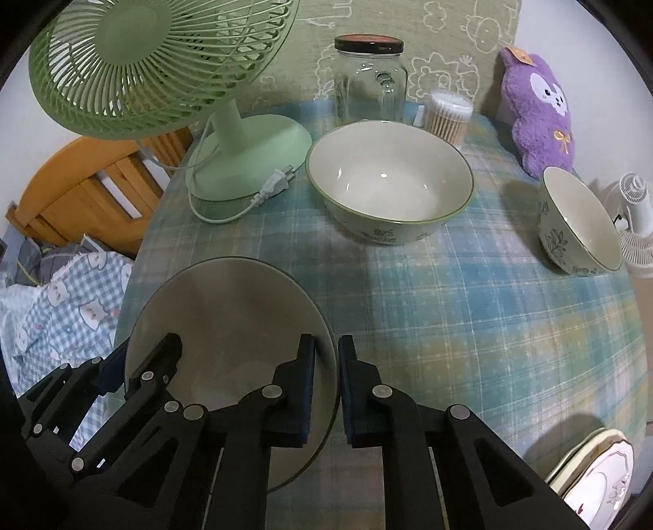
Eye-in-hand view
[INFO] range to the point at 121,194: 43 centimeters
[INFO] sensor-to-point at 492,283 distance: 19 centimeters
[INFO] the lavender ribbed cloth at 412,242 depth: lavender ribbed cloth not visible
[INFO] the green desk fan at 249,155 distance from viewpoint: 26 centimeters
